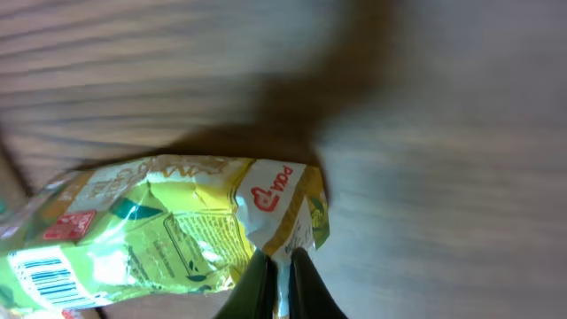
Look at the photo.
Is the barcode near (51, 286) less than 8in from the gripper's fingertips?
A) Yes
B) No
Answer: A)
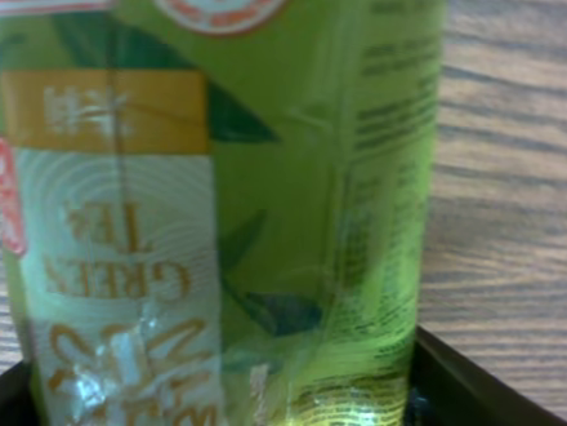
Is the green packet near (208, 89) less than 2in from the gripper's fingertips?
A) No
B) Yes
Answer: A)
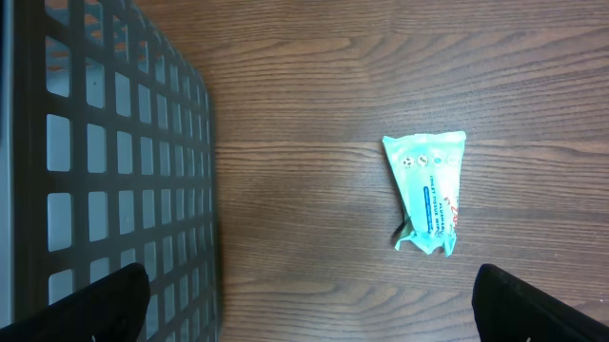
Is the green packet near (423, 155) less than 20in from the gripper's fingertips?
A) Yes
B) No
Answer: A)
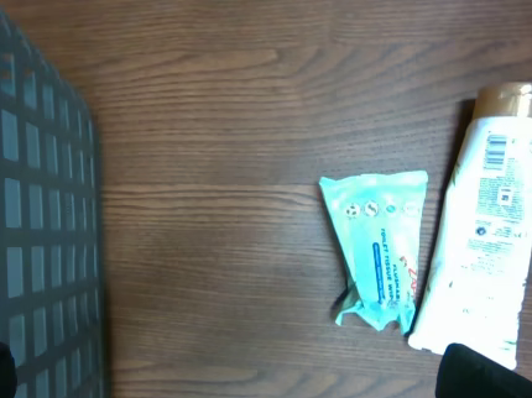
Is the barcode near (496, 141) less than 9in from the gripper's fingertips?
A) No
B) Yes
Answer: A)
